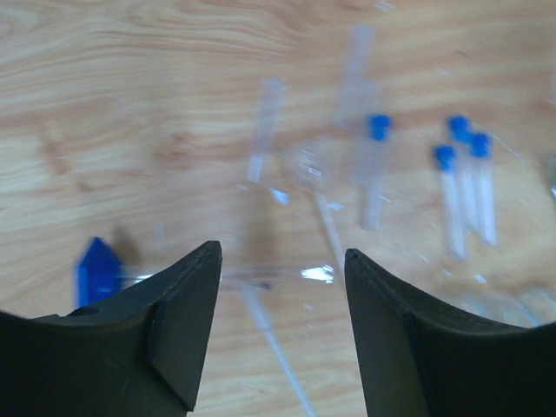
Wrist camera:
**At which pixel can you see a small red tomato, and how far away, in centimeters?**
I can't see the small red tomato here.

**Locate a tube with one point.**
(x=317, y=274)

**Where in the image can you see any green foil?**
I'd need a view that shows the green foil, and this one doesn't.

